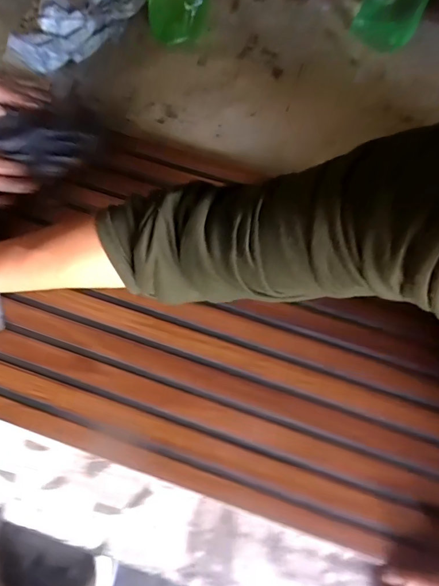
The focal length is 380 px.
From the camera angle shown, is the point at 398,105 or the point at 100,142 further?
the point at 398,105

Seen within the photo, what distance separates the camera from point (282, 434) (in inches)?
15.67

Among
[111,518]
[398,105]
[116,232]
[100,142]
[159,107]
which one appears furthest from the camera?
[398,105]

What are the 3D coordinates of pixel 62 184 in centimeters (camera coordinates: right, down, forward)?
(-18.9, -13.1, 41.7)

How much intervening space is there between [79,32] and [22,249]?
350 millimetres

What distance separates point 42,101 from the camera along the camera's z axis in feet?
1.473

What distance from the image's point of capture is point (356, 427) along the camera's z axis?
0.416 m

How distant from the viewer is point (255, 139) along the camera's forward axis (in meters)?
0.544

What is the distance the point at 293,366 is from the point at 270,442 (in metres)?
0.080

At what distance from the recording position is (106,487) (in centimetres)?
36.0

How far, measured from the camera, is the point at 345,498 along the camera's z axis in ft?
1.285

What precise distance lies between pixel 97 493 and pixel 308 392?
23.5 cm

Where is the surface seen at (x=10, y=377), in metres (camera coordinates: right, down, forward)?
(-0.216, 0.087, 0.355)

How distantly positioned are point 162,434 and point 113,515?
88 mm

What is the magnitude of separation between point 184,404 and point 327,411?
0.480ft

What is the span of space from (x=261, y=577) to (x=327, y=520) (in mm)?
80

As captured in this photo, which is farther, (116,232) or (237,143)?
(237,143)

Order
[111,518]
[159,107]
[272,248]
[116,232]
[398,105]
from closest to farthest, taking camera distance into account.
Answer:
1. [272,248]
2. [116,232]
3. [111,518]
4. [159,107]
5. [398,105]

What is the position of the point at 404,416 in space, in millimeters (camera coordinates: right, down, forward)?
(179, 124, 431)

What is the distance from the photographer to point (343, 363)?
435mm

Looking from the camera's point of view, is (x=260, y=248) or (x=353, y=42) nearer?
(x=260, y=248)

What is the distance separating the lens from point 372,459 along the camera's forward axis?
0.410 meters

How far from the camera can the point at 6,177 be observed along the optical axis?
15.19 inches
